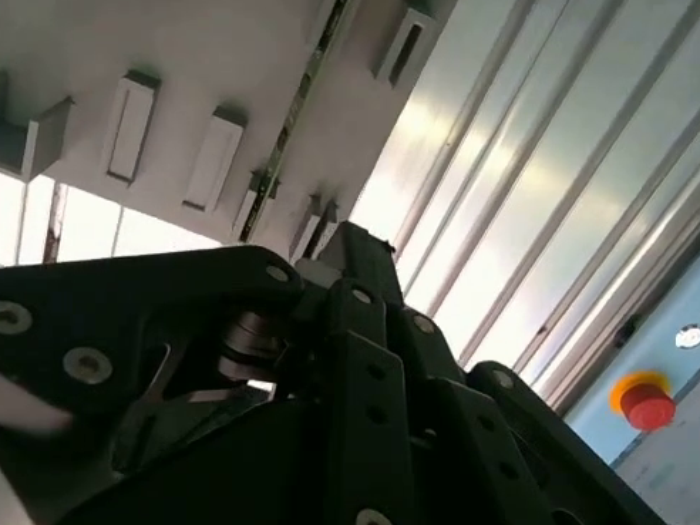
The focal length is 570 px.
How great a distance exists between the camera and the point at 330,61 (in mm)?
286

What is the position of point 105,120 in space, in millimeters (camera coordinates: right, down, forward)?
(-129, -75, 294)

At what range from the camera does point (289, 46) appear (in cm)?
28.1

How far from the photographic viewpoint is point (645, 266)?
1.181ft

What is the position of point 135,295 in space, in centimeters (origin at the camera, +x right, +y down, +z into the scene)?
(-3.4, 0.5, 8.9)

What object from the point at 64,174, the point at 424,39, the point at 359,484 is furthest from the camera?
the point at 64,174

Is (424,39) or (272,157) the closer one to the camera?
(424,39)

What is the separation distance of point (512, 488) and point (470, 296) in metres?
0.291

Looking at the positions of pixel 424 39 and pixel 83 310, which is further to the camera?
pixel 424 39

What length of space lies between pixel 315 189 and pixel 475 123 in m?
0.095

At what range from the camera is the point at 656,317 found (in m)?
0.345

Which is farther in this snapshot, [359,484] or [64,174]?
[64,174]

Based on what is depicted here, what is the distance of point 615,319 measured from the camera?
0.379 m

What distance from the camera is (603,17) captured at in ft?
0.947

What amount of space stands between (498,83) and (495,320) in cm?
15.4

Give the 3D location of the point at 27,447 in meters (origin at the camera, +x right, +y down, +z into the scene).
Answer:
(-0.041, 0.023, 0.068)

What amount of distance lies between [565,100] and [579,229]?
80 mm

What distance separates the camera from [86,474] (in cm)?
7.0

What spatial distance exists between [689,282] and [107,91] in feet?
1.109

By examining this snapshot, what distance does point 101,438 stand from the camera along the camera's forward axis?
70 millimetres

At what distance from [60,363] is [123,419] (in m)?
0.011

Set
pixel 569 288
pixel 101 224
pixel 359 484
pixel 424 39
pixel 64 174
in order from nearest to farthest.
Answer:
pixel 359 484 < pixel 424 39 < pixel 64 174 < pixel 101 224 < pixel 569 288

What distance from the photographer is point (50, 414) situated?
0.214 feet
